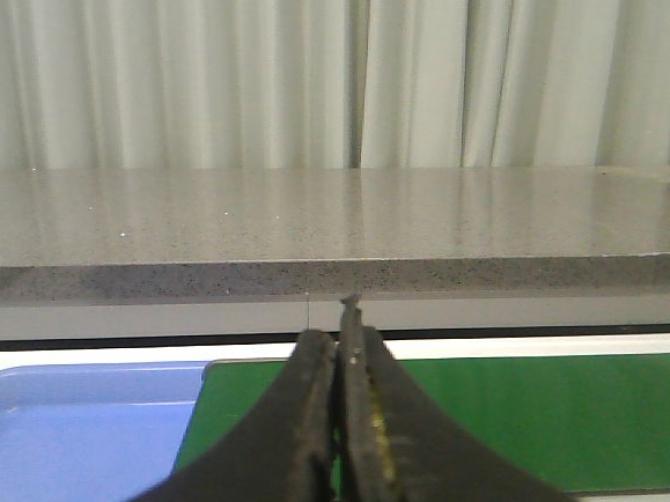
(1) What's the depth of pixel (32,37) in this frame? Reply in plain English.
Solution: Looks like 42.2 in.
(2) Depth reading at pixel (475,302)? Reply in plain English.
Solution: It's roughly 24.4 in from the lens.
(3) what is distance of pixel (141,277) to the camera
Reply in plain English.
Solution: The depth is 23.6 in.
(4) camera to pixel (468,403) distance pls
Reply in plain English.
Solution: About 15.3 in from the camera.
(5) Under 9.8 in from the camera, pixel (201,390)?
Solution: nope
